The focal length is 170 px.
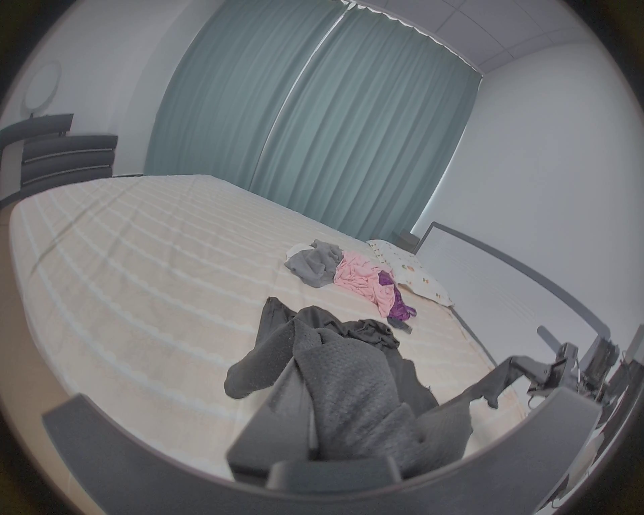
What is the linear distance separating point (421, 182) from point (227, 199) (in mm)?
1719

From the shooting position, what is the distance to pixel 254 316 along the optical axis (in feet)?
1.086

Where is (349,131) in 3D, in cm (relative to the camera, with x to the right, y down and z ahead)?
(25.2, -114.3, 135.9)

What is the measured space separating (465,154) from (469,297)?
4.423 feet

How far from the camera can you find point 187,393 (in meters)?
0.154

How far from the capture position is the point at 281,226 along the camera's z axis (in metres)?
0.881

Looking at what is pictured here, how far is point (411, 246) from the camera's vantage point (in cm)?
151.6

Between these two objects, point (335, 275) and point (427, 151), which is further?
point (427, 151)

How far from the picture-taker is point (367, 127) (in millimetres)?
1337

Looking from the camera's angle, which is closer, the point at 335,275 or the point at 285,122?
the point at 335,275

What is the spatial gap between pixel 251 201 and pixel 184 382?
1076 millimetres

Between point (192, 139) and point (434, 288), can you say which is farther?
point (192, 139)

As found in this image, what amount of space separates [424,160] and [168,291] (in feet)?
6.667

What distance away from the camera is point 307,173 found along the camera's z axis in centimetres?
153.0

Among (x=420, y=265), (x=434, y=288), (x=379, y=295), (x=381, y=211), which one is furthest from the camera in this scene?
(x=381, y=211)

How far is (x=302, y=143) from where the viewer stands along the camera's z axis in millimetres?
1416

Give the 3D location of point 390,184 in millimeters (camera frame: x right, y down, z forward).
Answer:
(672, -715, 1563)

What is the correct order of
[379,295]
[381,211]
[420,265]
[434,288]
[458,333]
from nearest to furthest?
[379,295]
[458,333]
[434,288]
[420,265]
[381,211]

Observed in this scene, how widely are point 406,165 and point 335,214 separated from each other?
2.841 feet

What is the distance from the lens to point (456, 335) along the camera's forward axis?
0.629 metres

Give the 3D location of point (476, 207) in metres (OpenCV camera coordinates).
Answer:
(1.097, -0.355, 0.947)

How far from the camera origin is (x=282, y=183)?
1568 mm

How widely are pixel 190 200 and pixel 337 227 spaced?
4.309 ft
